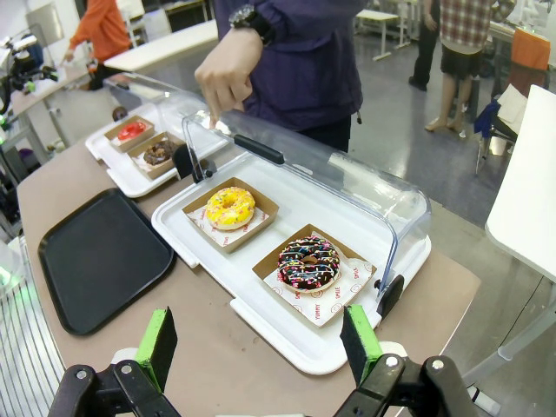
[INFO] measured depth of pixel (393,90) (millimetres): 2969
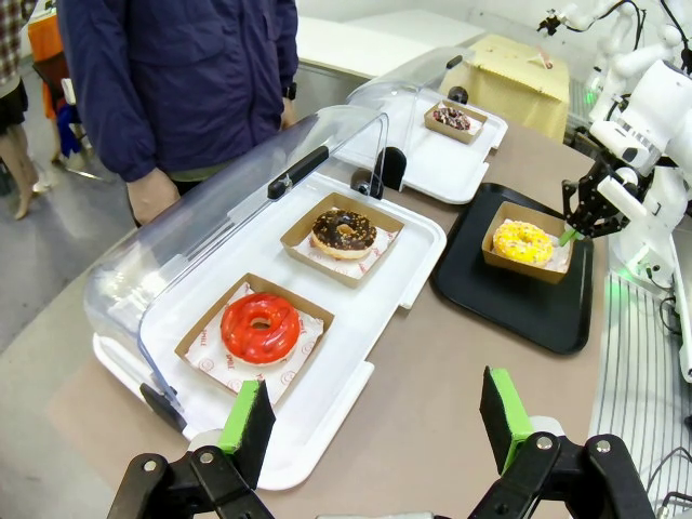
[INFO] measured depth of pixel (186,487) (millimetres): 85
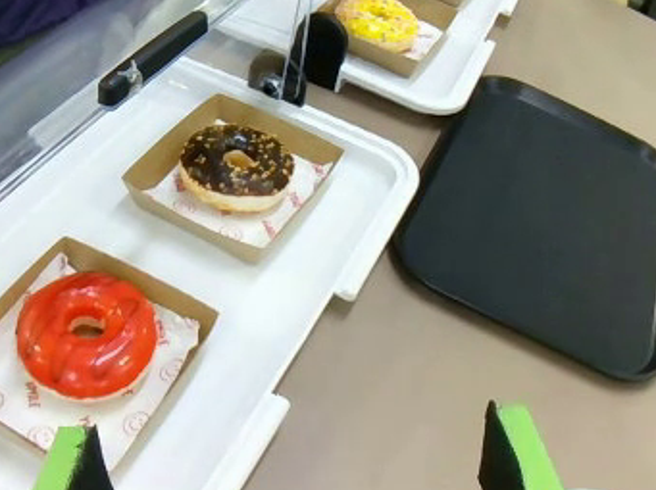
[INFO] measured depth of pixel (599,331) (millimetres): 557
